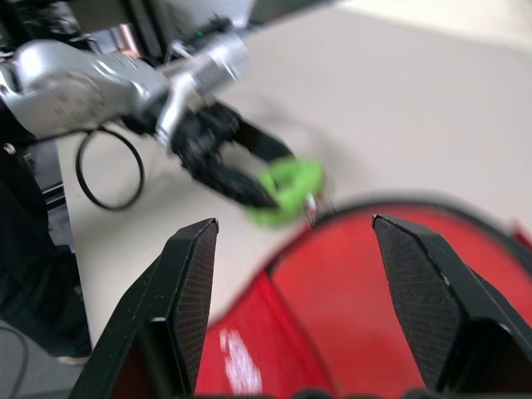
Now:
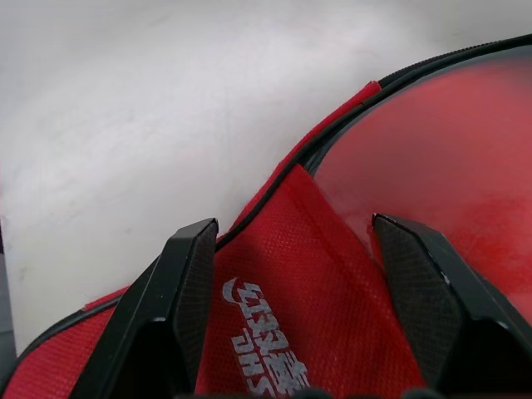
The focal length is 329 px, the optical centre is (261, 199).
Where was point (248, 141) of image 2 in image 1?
[240, 269]
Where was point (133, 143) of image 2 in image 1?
hidden
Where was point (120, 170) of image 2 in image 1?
hidden
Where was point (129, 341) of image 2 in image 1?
on the gripper
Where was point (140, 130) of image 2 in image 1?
hidden
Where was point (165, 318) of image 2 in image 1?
on the gripper
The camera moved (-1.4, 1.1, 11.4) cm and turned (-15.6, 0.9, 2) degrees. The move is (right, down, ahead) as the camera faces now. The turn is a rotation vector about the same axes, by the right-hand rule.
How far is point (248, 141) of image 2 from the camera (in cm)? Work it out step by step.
Same point in image 1: (240, 269)
Lens distortion: small
Corrected for the turn = (240, 269) rotated by (15.6, -0.9, -2) degrees = (236, 179)
Parallax in y = 179 - 141 = 38 px
Pixels from centre = 179 - 199 = -20 px
Depth = (focal length · move down - pixels from centre · move ahead) / parallax = (329 · 1.1 - (-20) · 11.4) / 38 = (361.9 - (-228)) / 38 = 589.9 / 38 = 15.5 cm
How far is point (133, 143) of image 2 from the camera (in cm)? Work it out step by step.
Same point in image 1: hidden, so can't triangulate
Depth by eye ≈ 16.1 cm
